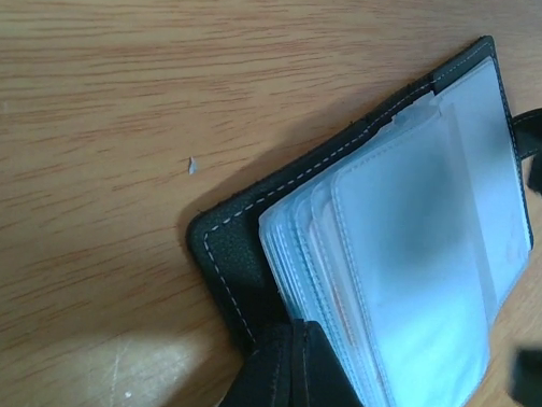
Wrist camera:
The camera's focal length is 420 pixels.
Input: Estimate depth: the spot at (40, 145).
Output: 0.070 m
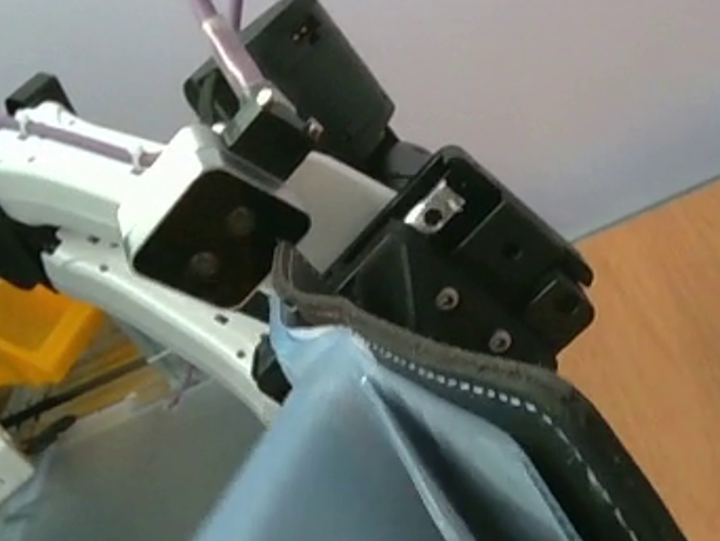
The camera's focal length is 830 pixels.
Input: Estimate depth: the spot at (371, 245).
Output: 0.250 m
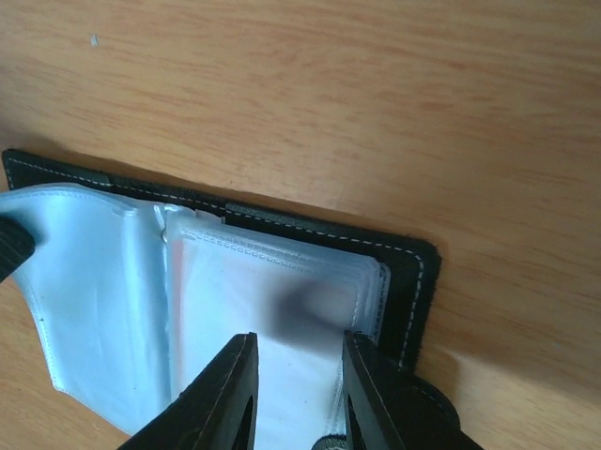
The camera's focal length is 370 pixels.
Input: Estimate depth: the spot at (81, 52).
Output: 0.111 m
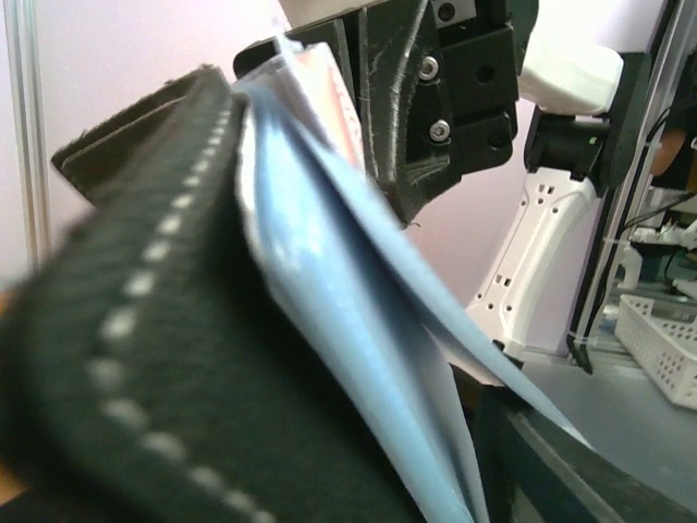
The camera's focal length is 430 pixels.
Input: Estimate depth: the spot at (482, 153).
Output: 0.159 m
